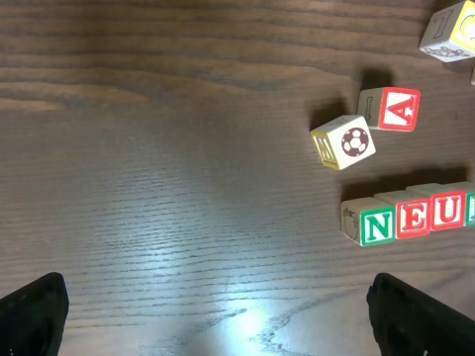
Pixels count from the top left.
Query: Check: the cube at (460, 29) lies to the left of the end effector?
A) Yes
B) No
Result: B
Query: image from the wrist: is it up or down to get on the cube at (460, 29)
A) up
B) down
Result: A
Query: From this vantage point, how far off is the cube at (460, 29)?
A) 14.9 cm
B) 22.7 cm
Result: B
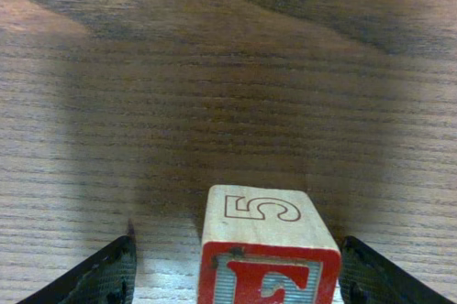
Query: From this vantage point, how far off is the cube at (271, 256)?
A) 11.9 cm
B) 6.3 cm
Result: B
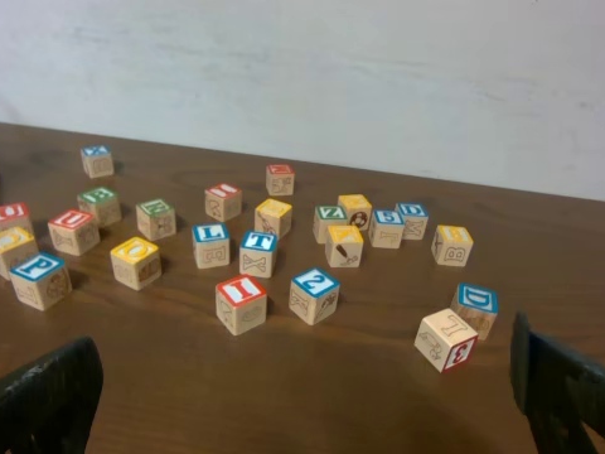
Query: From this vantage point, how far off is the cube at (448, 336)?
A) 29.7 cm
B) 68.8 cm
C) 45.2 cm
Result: A
